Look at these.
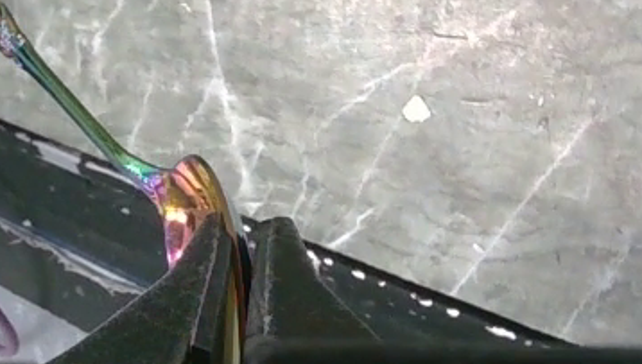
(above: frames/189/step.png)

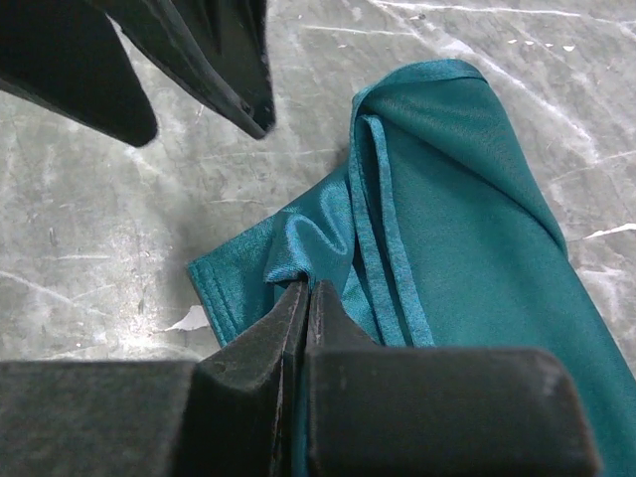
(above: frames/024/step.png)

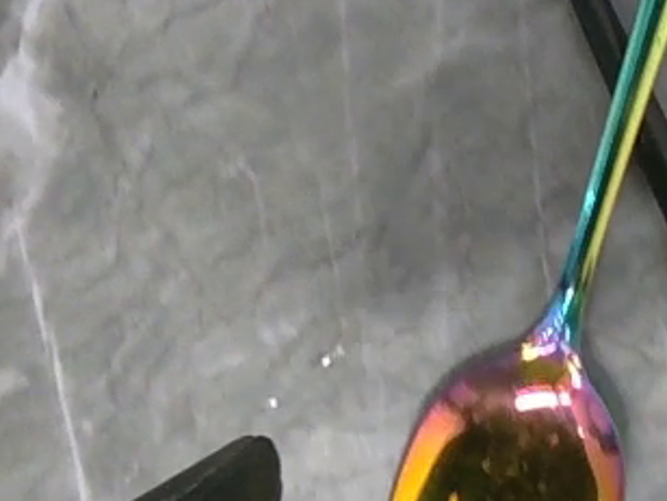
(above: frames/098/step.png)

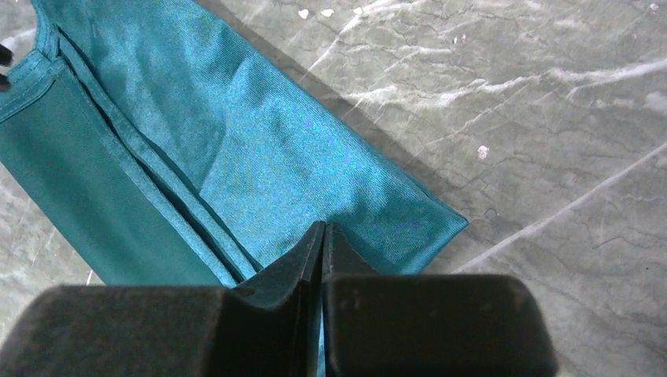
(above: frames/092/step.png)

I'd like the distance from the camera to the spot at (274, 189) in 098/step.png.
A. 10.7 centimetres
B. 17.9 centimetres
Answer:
B.
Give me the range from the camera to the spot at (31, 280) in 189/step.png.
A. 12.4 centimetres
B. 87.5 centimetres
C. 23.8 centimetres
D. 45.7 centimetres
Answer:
D.
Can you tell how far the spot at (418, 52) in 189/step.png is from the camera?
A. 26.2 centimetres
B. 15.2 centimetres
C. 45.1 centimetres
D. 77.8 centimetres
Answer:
A.
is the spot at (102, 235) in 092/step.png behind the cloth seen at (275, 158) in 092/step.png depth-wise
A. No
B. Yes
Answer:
B.
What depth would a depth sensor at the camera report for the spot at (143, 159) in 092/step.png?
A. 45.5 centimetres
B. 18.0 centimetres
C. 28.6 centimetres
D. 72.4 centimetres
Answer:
B.
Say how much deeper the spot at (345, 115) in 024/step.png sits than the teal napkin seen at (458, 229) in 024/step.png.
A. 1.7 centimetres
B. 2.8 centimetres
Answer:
B.
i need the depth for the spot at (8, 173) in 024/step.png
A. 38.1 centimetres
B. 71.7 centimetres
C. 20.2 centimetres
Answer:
C.
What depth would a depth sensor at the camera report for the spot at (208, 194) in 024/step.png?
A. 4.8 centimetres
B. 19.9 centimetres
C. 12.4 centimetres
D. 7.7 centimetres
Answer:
B.
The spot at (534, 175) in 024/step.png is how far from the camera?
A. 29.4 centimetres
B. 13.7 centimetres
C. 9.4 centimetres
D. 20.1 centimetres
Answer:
D.
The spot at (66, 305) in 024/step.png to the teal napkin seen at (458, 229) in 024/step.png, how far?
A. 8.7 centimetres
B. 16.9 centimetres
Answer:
B.
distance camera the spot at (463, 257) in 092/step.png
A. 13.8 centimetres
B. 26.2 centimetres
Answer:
A.
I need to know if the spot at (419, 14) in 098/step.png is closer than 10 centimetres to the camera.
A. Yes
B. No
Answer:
B.
